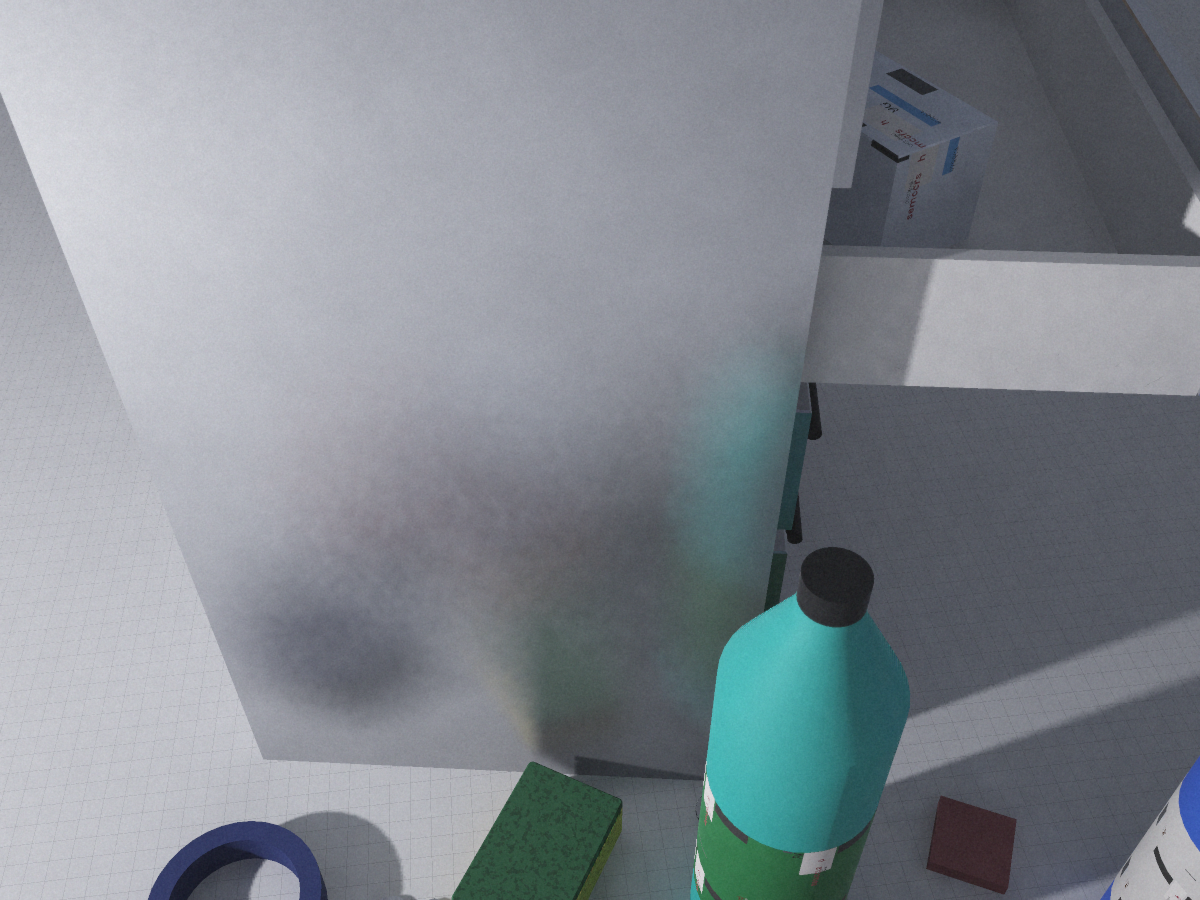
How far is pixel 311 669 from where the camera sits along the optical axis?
68.7 cm

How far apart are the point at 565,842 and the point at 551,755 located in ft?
0.225

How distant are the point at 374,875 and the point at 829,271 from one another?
46.3cm

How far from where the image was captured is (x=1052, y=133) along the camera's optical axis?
0.696 metres

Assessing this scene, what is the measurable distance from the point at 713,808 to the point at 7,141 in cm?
118.1

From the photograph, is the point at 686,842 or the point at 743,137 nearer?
the point at 743,137

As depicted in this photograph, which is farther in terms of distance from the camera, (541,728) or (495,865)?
(541,728)

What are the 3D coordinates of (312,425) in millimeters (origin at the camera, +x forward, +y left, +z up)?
(544, 135, 12)

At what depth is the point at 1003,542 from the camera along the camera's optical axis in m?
0.897

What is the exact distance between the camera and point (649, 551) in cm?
59.5

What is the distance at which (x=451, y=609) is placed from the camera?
2.094ft

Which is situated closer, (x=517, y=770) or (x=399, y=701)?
(x=399, y=701)

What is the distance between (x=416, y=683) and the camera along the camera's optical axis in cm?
69.1

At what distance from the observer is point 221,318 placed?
0.501 m

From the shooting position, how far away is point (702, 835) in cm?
61.8

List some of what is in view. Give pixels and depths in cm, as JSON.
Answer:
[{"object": "tile", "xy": [972, 845], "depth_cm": 71.0}]

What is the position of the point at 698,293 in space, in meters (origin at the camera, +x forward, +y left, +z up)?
(0.478, -0.041, 0.065)

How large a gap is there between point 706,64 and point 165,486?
344mm
